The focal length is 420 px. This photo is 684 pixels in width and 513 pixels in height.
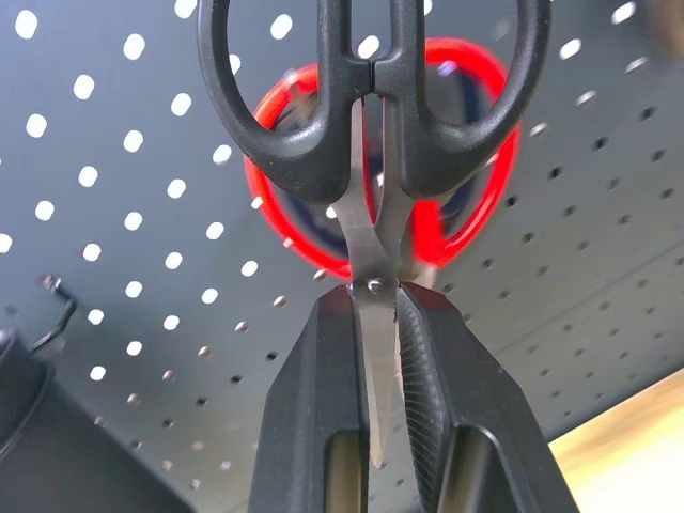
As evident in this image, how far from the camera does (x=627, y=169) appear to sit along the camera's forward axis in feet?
0.653

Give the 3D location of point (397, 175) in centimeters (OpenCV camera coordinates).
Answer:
(1.2, -1.8, 9.0)

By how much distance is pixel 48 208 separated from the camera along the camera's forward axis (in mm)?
162

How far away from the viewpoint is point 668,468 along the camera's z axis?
0.792 ft

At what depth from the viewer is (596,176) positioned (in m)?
0.198

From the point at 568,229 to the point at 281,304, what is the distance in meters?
0.147

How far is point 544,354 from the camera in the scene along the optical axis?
25.5cm

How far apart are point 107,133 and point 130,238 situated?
1.69 inches

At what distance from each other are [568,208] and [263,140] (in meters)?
0.177

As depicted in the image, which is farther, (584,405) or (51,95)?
(584,405)

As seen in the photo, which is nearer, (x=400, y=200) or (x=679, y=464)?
(x=400, y=200)

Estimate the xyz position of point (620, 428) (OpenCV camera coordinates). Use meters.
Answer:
(0.180, 0.110, 0.269)

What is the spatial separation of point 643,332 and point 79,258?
0.314 meters

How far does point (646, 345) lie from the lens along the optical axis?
0.873ft

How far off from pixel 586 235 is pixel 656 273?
0.062 meters

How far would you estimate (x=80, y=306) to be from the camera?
0.606 feet

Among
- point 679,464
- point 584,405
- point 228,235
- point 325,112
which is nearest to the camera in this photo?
point 325,112

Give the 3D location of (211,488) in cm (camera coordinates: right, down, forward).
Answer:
(-8.1, 14.4, 26.0)

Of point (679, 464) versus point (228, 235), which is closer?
point (228, 235)

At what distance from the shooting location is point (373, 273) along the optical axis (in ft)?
0.342

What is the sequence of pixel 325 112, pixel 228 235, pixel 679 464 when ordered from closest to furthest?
pixel 325 112
pixel 228 235
pixel 679 464

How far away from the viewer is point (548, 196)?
7.83 inches

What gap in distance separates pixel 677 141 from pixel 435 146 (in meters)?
0.183
